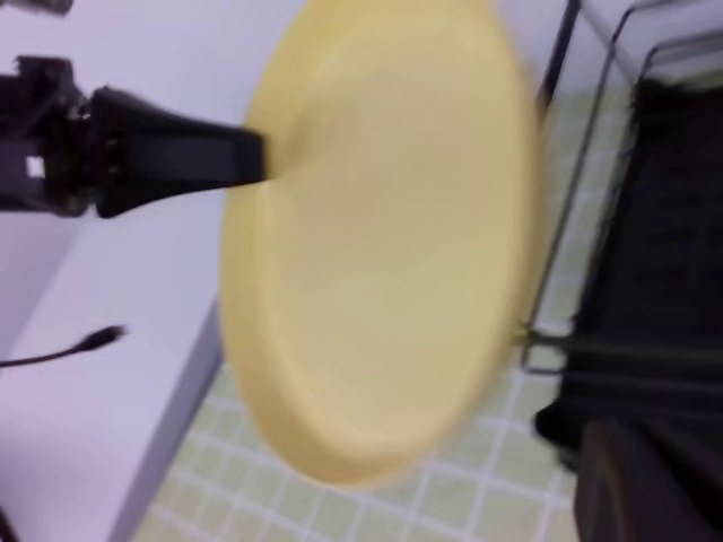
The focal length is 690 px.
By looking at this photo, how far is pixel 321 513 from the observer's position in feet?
1.372

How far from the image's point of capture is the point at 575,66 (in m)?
0.503

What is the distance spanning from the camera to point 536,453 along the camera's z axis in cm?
36.0
